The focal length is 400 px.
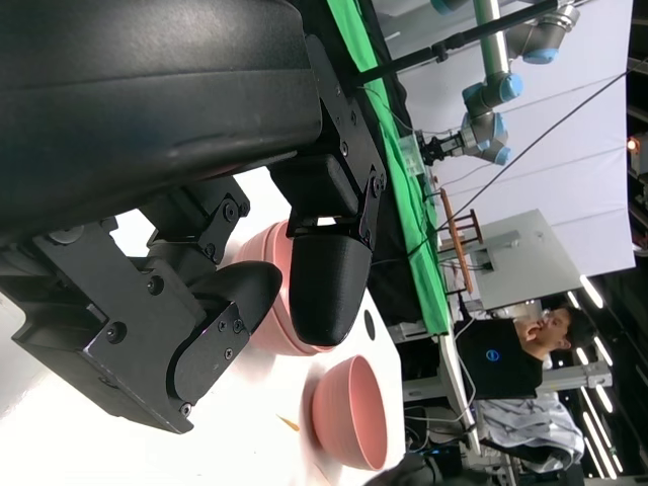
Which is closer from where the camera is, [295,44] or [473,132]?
[295,44]

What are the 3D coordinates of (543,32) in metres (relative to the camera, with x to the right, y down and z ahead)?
(0.872, -0.860, 1.623)

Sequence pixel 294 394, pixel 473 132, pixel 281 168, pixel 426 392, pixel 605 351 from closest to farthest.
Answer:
pixel 281 168 → pixel 294 394 → pixel 473 132 → pixel 426 392 → pixel 605 351

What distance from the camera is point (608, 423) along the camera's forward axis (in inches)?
163.44

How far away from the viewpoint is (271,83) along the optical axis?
0.09 metres

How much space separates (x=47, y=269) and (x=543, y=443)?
102.33 inches

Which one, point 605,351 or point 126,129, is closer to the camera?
point 126,129

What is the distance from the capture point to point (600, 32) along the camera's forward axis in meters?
1.97

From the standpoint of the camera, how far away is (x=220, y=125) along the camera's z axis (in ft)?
0.24

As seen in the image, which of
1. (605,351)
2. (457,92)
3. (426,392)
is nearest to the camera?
(426,392)

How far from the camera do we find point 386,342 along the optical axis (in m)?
0.85

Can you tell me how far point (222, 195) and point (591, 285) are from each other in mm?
5466

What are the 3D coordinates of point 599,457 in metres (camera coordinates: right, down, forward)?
(2.769, 2.197, 4.071)

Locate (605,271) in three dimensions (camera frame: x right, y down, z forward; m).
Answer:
(1.858, 0.194, 2.673)

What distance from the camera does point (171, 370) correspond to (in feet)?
0.31

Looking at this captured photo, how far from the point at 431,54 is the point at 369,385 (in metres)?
0.70

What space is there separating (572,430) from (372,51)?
220.7cm

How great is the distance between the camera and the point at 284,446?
36.4 centimetres

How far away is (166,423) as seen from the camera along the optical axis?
94 mm

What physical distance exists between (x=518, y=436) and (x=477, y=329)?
0.74m

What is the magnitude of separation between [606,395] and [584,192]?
3048mm

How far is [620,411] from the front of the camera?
4.14 m
